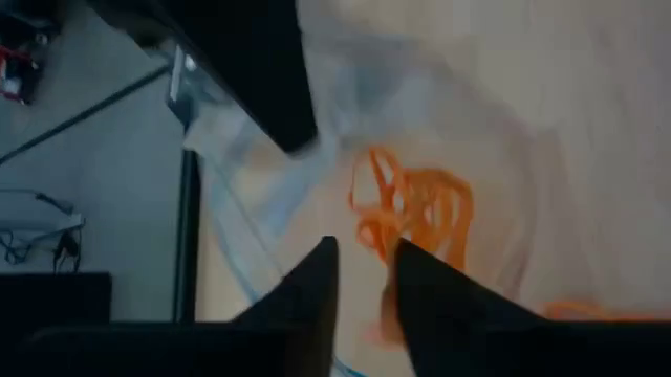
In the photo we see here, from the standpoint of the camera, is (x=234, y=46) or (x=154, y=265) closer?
(x=234, y=46)

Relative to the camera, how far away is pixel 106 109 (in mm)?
2192

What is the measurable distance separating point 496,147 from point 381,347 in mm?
186

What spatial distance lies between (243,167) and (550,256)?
321 mm

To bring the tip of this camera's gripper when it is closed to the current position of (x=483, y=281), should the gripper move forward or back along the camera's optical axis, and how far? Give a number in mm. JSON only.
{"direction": "forward", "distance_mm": 140}

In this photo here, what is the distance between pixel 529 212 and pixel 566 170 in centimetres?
3.8

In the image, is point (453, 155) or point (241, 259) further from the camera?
point (241, 259)

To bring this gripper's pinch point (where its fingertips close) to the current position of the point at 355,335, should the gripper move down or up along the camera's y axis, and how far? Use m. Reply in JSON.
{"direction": "down", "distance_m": 0.106}

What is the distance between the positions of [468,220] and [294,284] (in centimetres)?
22.2

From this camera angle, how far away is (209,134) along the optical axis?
14.43 inches

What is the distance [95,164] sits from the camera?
2.107 metres

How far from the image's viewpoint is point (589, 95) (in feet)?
0.783

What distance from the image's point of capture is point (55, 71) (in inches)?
108.99

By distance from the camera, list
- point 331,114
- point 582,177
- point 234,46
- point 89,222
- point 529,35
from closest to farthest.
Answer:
1. point 234,46
2. point 582,177
3. point 529,35
4. point 331,114
5. point 89,222

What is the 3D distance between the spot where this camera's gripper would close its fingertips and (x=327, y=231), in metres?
0.220

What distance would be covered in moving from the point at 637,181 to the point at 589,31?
0.377 ft

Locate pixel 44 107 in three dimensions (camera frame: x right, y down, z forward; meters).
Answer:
(-2.388, -0.684, 2.731)

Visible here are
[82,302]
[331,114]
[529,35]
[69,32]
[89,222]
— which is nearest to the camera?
[529,35]

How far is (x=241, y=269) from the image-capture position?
0.375 metres

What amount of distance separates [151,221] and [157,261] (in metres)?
0.220

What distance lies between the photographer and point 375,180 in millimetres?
312

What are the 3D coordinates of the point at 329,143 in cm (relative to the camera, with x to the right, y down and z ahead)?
(-0.9, -4.8, 34.7)

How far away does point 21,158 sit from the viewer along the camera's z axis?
2754 millimetres

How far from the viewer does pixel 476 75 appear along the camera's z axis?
283 mm

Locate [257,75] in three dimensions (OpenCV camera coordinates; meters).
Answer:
(-0.023, -0.033, 0.095)

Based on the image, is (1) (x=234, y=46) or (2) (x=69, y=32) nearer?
(1) (x=234, y=46)

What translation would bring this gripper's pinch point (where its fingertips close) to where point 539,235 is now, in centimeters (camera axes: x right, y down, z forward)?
(13.2, 1.2, 12.8)
